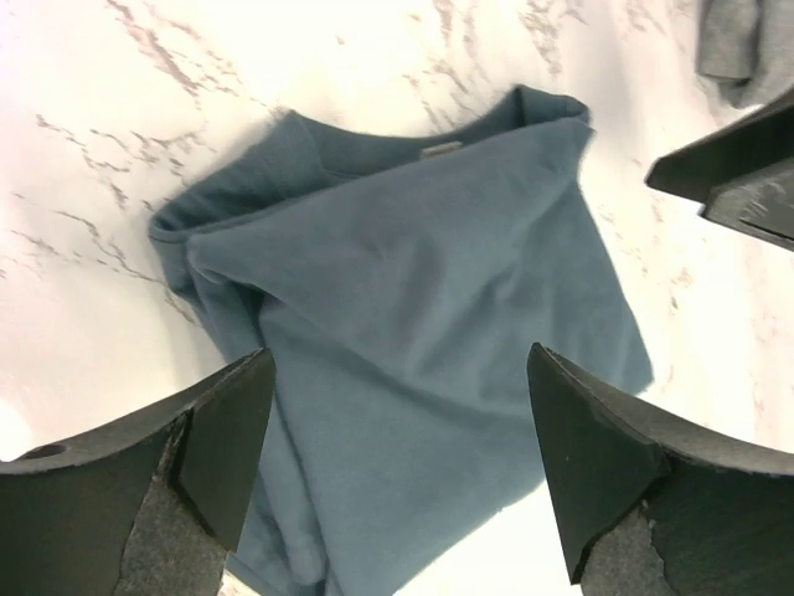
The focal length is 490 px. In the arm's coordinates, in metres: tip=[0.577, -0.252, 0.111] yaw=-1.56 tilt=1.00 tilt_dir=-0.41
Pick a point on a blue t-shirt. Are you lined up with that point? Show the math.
Blue t-shirt: pixel (410, 275)
Where the gripper would land, going straight down: (319, 344)
Offset right in the picture ≈ 0.033 m
Offset up in the picture ≈ 0.029 m
Picture right, in the arm's axes = (cos(yaw), sin(yaw)) = (cos(-1.56), sin(-1.56)) = (0.011, -1.000)
Picture up, in the arm's axes = (-sin(yaw), cos(yaw)) = (1.000, 0.011)
Move = offset right × picture right + offset up × picture up = 0.033 × (0.011, -1.000) + 0.029 × (1.000, 0.011) = (0.029, -0.033) m
Goal = tip + move = (0.577, -0.252) + (0.029, -0.033) = (0.606, -0.285) m
Distance to move = √(0.029² + (-0.033)²) = 0.044 m
Lined up (within 0.02 m)? 0.044 ≥ 0.02, so no
